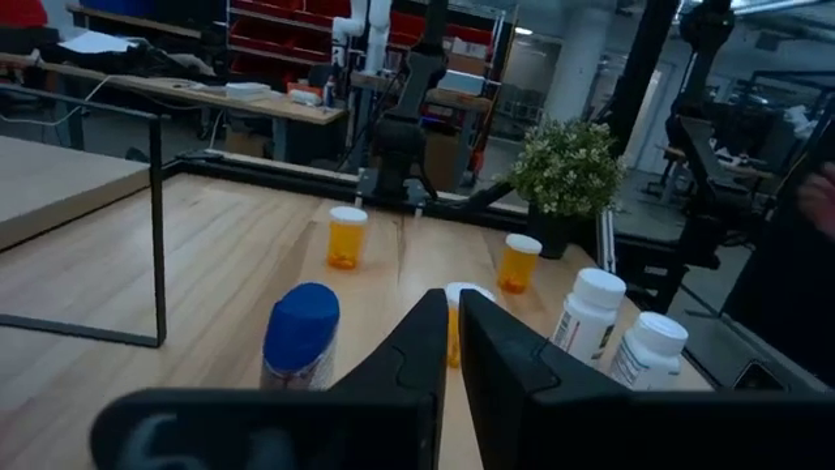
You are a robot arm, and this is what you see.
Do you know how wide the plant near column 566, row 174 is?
~15.8cm
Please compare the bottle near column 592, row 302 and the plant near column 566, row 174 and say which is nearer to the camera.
The bottle
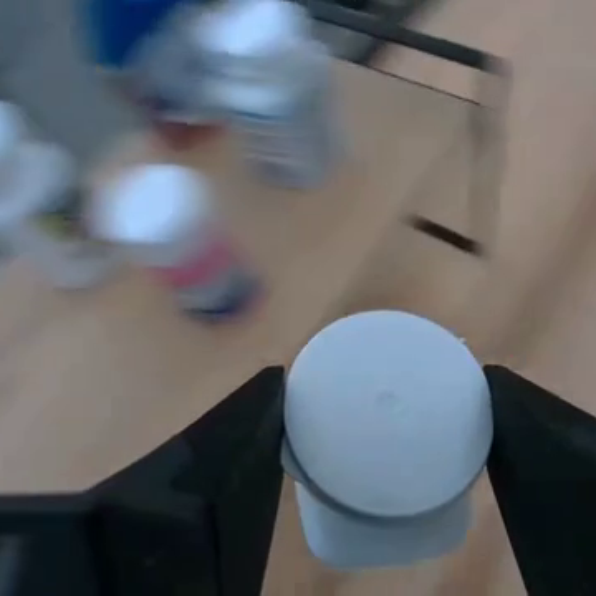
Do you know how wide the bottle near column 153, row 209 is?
~3.6cm
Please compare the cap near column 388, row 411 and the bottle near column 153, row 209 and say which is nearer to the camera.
The cap
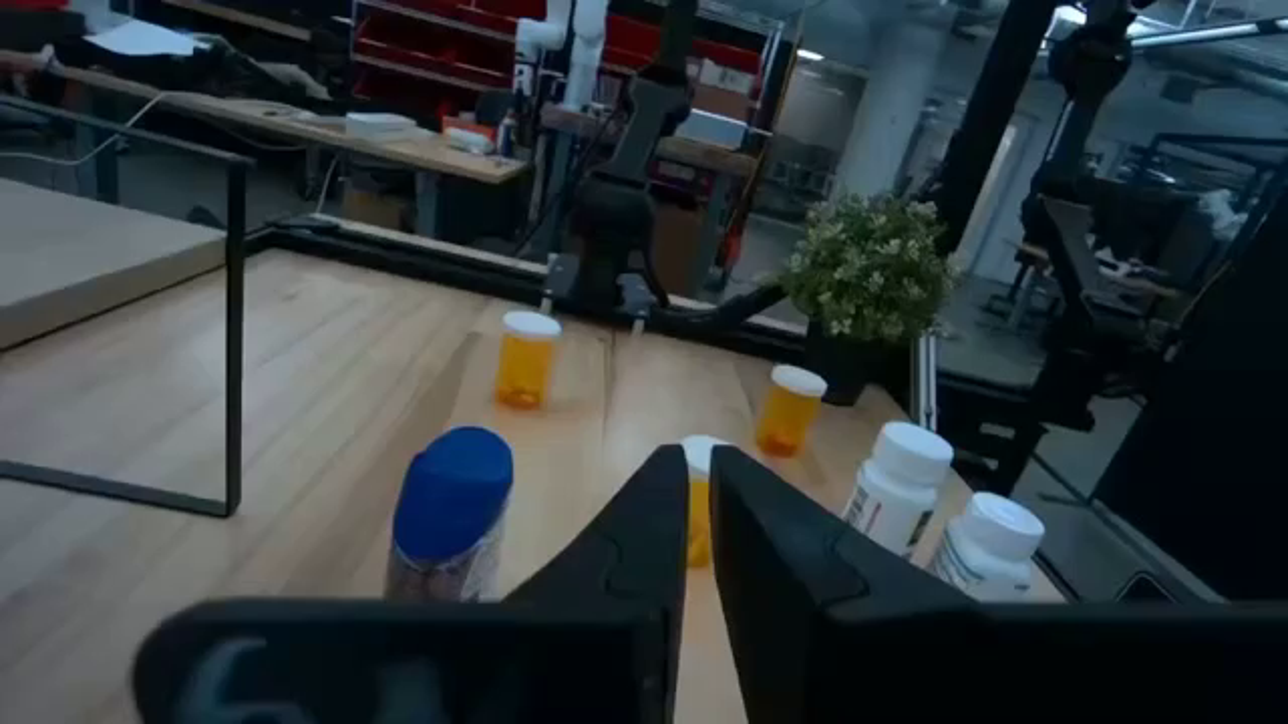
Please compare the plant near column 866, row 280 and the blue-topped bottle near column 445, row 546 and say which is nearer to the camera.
The blue-topped bottle
